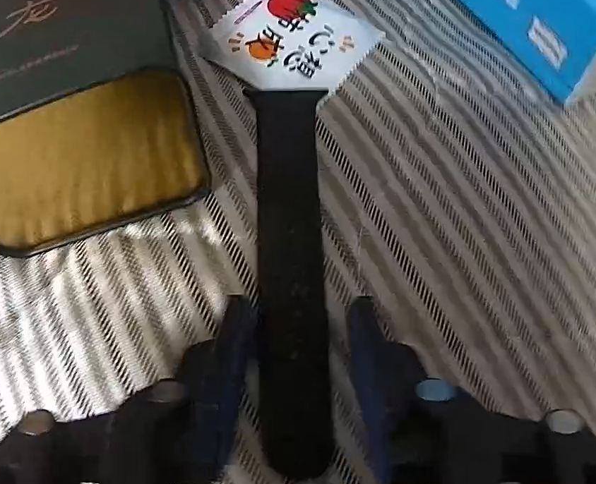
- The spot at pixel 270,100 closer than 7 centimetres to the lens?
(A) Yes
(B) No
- (B) No
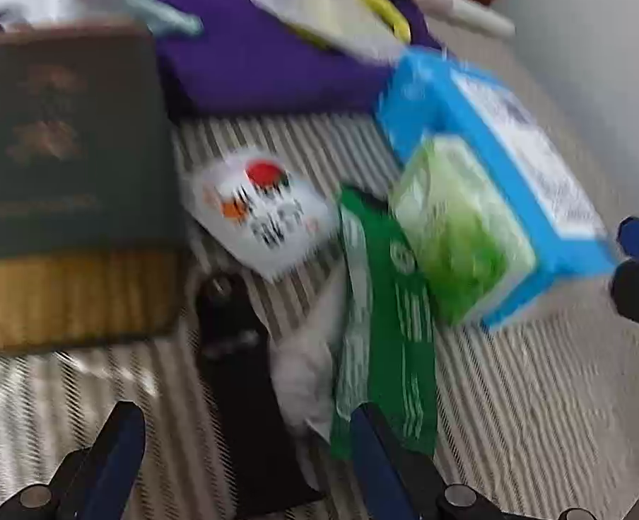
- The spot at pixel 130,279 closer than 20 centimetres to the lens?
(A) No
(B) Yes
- (B) Yes
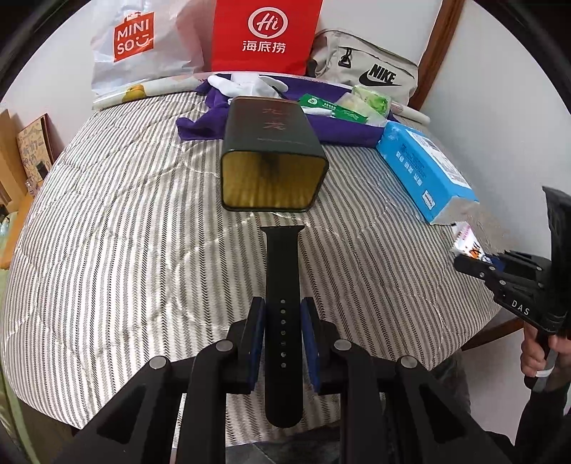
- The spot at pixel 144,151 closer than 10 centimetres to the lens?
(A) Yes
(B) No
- (B) No
